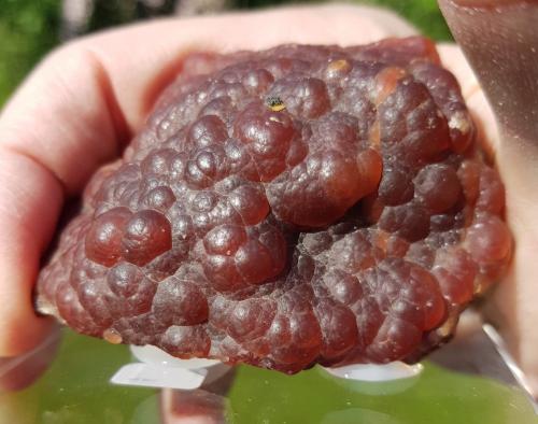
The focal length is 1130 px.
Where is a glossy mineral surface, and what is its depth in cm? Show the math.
Position in the image: (289, 212)
Opposite edges: (41, 273), (493, 170)
Apparent span = √((493 − 41)² + (273 − 170)²) = 464 px
True span ≈ 9.0 cm
Distance = focal length × true span / apparent span = 1130 × 9.0 / 464 = 21.9 cm
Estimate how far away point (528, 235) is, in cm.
22.9
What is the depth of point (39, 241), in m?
0.251
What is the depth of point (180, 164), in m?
0.221
